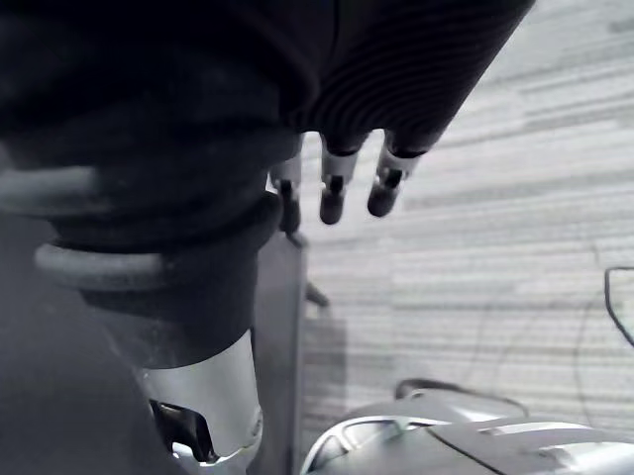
[request] Determine the additional camera distance of the point at [52, 354] over the point at [248, 280].
[reply] approximately 0.075 meters
[request] the depth at the point at [50, 441]?
[reply] approximately 0.143 meters
[request] What's the camera depth reading for the point at [436, 52]?
[reply] approximately 0.062 meters
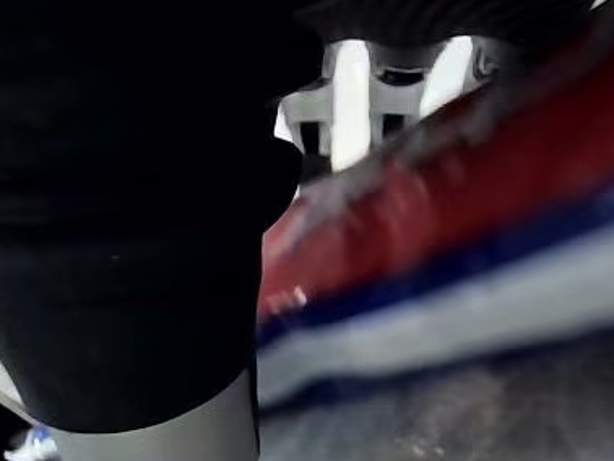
[request] Determine the additional camera distance of the point at [366, 393] over the point at [171, 414].
[reply] approximately 0.038 meters
[request] the depth at the point at [505, 0]?
[reply] approximately 0.064 meters
[request] What's the camera depth reading for the point at [530, 228]?
[reply] approximately 0.083 meters
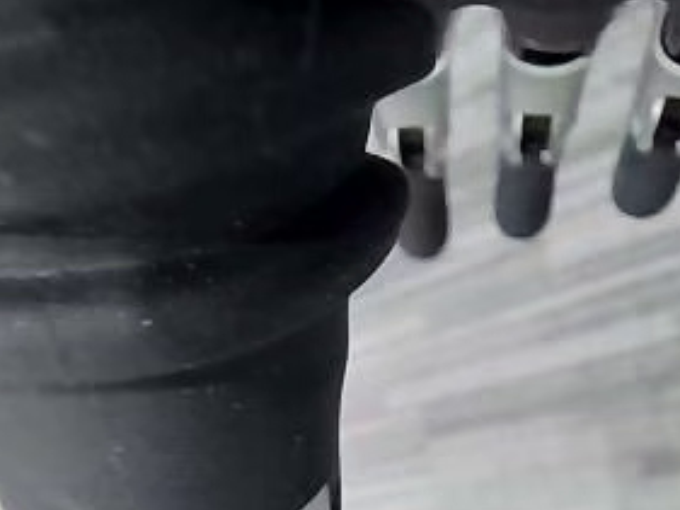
[request] Determine the additional camera distance of the point at [608, 308] over the point at [434, 218].
[reply] approximately 0.313 meters
[request] the depth at the point at [291, 400]?
[reply] approximately 0.064 meters
[request] What's the camera depth reading for the point at [565, 61]?
[reply] approximately 0.145 meters
